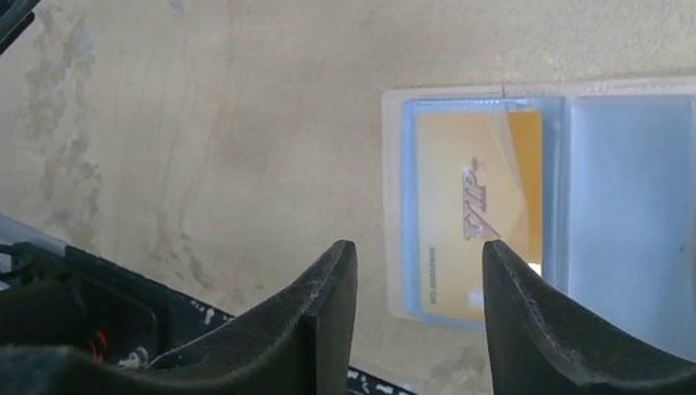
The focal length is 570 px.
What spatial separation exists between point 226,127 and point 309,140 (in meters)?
0.06

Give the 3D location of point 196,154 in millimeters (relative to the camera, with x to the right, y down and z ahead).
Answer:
(-88, -25, 352)

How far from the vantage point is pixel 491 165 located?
0.22m

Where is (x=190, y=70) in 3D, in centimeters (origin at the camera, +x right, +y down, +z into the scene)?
(-9.1, -7.4, 34.7)

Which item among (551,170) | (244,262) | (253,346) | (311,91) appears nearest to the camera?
(253,346)

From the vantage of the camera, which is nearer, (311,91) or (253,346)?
(253,346)

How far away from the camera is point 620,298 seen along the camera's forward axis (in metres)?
0.19

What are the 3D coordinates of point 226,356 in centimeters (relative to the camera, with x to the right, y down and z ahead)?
(-1.6, 2.1, 7.8)

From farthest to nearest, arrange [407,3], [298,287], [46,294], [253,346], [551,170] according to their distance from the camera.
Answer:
1. [46,294]
2. [407,3]
3. [551,170]
4. [298,287]
5. [253,346]

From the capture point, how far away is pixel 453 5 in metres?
0.23

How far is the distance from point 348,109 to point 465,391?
0.460 feet

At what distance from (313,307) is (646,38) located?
157 millimetres

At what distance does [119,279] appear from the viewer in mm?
419

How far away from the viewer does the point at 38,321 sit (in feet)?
1.32

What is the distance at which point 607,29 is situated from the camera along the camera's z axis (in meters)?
0.19

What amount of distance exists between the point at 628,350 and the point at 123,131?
0.38 metres

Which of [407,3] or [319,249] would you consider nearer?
[407,3]

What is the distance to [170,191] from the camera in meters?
0.37

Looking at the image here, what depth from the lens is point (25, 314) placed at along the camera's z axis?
15.76 inches

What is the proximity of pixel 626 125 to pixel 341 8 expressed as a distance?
0.14 meters

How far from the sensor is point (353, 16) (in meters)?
0.27

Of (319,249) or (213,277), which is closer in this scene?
(319,249)

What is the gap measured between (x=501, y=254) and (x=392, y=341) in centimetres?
15.7
